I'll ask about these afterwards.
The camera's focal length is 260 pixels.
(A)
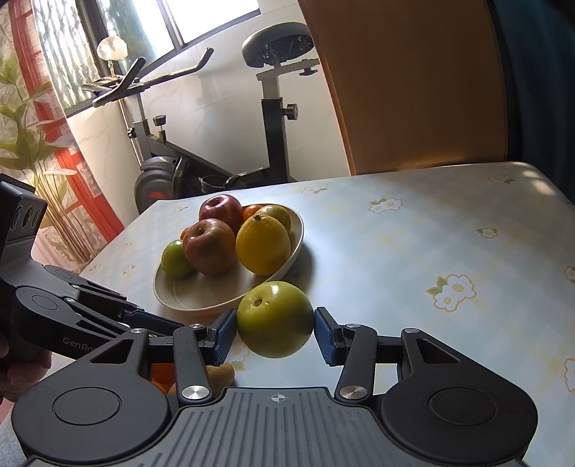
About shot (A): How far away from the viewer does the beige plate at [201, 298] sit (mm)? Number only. 290
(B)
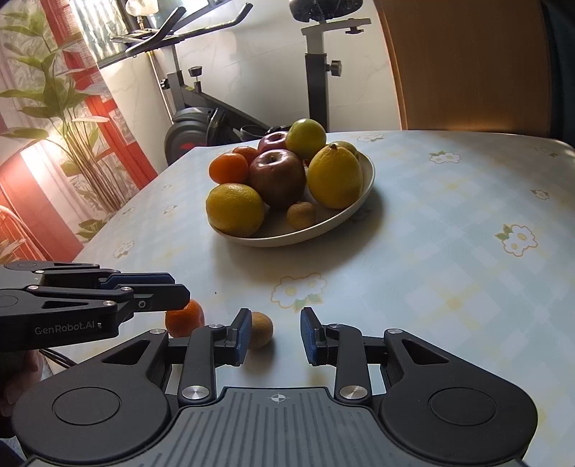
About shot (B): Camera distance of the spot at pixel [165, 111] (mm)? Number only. 1234
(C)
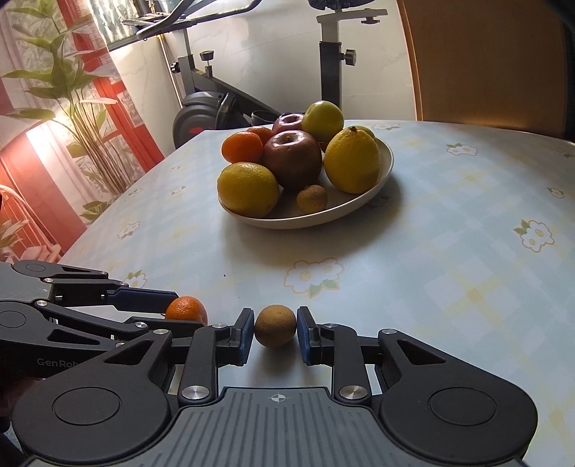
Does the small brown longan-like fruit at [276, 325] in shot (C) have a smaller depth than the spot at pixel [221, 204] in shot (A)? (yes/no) yes
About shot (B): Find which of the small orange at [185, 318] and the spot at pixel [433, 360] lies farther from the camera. small orange at [185, 318]
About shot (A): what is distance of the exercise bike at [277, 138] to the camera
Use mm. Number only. 790
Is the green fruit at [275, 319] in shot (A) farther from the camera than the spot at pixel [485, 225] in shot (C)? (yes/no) no
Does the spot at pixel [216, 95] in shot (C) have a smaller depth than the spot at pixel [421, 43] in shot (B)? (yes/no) no
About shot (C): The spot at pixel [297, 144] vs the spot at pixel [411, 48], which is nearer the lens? spot at pixel [297, 144]
